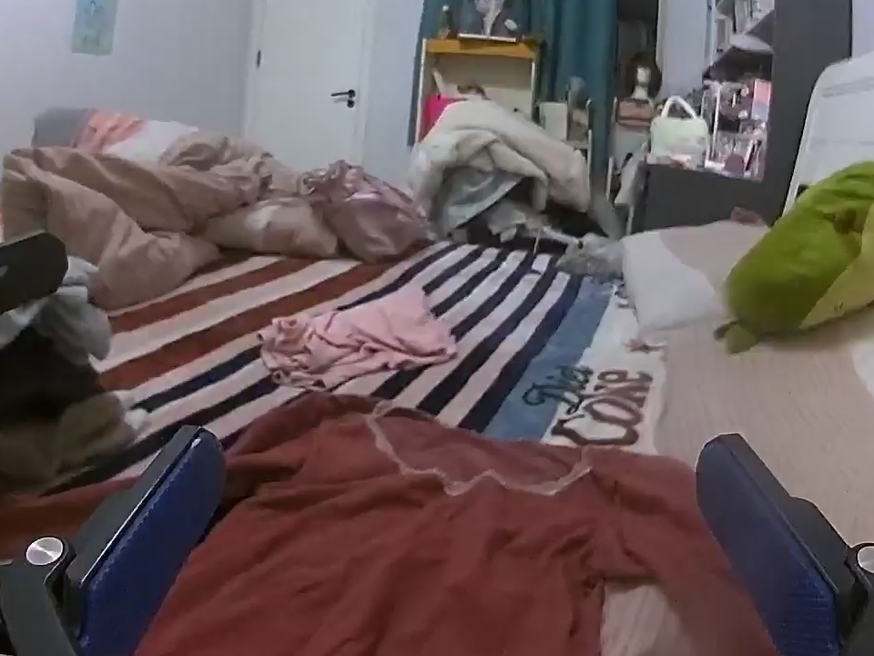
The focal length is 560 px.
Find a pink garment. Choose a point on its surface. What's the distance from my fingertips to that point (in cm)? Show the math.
Where the fingertips would meet: pixel (461, 428), depth ≈ 12.9 cm
Pink garment: pixel (330, 348), depth ≈ 74.8 cm
Ahead = object depth - fingertip depth = 74.8 - 12.9 = 61.9 cm
Right of the fingertips ≈ -17.3 cm
Down from the fingertips ≈ 6.5 cm
Distance = √(ahead² + right² + down²) = √(61.9² + (-17.3)² + 6.5²) = 64.6 cm
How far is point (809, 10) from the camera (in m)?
1.230
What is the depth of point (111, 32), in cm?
239.4
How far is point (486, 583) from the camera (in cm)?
35.5
